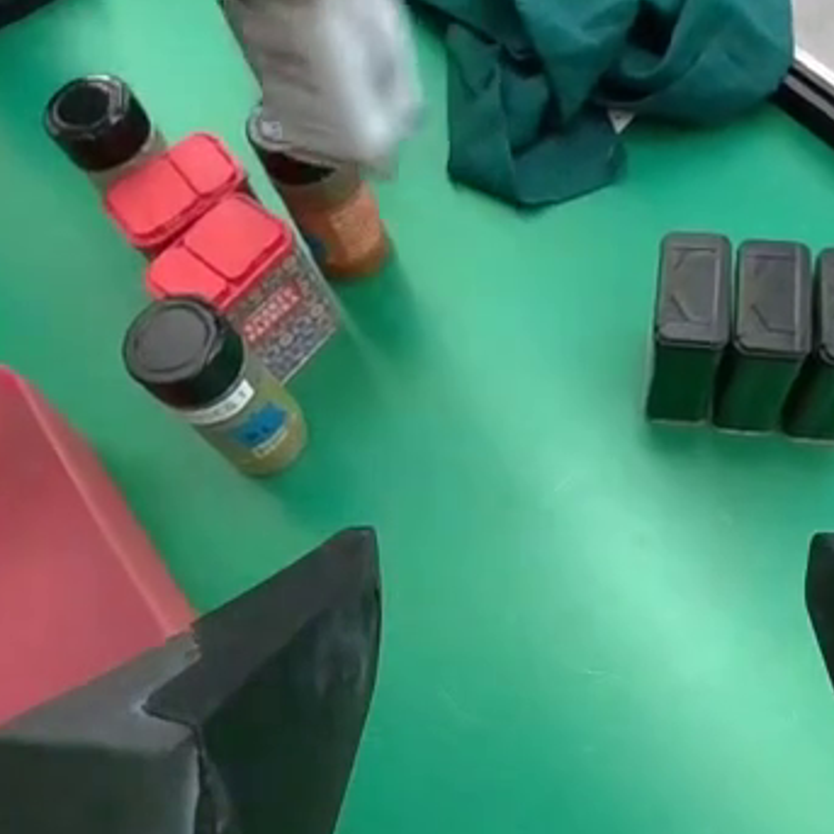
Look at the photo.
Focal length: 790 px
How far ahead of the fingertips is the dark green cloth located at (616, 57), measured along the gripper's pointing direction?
393 mm
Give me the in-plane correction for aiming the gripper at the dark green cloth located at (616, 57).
right: 40 mm, then up: 97 mm
